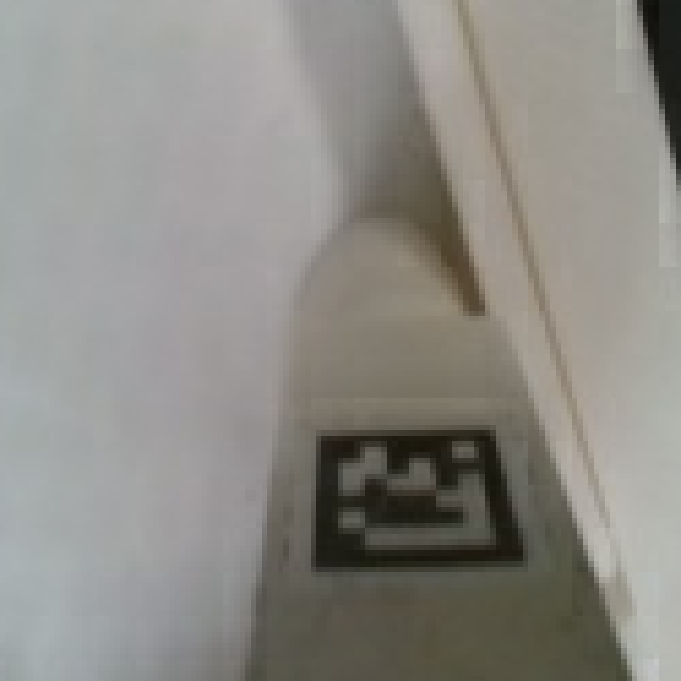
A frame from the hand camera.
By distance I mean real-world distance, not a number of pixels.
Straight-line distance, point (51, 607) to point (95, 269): 37 mm.
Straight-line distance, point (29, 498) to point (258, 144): 54 mm.
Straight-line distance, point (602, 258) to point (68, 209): 86 mm.
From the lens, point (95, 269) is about 147 mm away.
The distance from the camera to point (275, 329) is 150 mm.
